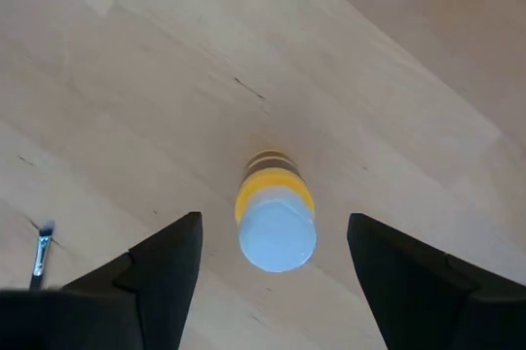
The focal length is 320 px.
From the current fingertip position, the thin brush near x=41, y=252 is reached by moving 16 cm left, 7 cm down and 9 cm forward.
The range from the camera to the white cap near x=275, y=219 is 11 cm.
